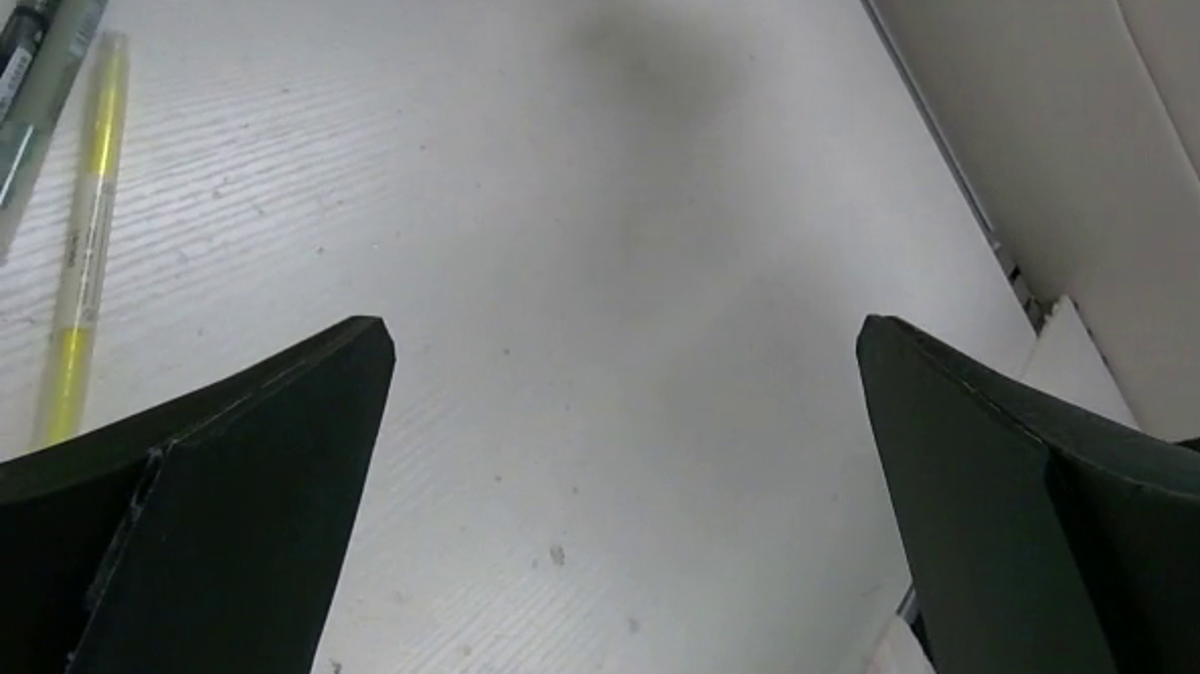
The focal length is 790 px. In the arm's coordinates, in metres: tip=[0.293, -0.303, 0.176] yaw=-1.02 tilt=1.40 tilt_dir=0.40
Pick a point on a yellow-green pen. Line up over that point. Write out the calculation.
Yellow-green pen: at (96, 183)
Where the gripper would land: (326, 465)
Gap right in the picture: about -0.087 m
Gap up in the picture: about 0.076 m
Picture right, in the arm's axes = (cos(yaw), sin(yaw)) = (cos(-1.02), sin(-1.02)) = (0.523, -0.852)
Picture up, in the arm's axes = (-sin(yaw), cos(yaw)) = (0.852, 0.523)
Move = gap right * picture right + gap up * picture up = -0.087 * (0.523, -0.852) + 0.076 * (0.852, 0.523) = (0.019, 0.114) m
Goal = tip + move = (0.293, -0.303) + (0.019, 0.114) = (0.312, -0.189) m
Distance to move = sqrt(0.019^2 + 0.114^2) = 0.116 m
Already lined up (within 0.02 m)? 0.116 >= 0.02, so no
